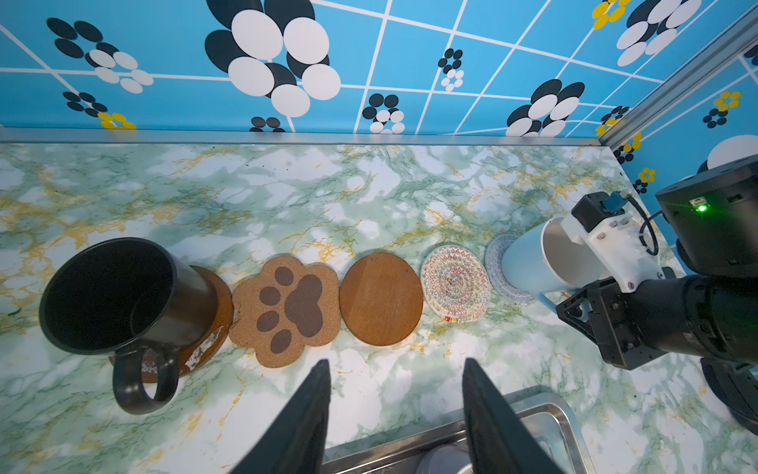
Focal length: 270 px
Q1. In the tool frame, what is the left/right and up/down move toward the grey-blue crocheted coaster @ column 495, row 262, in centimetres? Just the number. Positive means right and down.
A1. 16, 15

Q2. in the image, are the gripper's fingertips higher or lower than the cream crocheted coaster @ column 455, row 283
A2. lower

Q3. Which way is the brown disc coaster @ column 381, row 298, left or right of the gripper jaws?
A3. left

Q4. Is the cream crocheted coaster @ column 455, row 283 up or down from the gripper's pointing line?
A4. down

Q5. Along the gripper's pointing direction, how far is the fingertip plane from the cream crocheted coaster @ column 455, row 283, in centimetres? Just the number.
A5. 24

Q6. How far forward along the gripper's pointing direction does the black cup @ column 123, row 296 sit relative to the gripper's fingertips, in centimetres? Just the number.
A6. 13

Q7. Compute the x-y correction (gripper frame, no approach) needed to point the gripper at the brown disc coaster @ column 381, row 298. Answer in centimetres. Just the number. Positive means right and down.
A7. -1, 15

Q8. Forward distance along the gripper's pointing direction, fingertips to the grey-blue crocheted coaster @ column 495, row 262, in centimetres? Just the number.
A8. 27

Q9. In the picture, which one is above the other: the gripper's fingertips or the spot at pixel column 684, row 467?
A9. the gripper's fingertips

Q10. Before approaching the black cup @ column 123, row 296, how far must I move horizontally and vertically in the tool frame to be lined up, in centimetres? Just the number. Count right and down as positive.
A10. -26, 8

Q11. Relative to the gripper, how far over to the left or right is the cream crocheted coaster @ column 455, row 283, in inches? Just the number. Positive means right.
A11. 4

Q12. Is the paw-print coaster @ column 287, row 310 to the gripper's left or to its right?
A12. left

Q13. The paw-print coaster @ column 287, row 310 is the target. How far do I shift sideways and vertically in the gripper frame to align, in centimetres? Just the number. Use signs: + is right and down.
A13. -12, 14

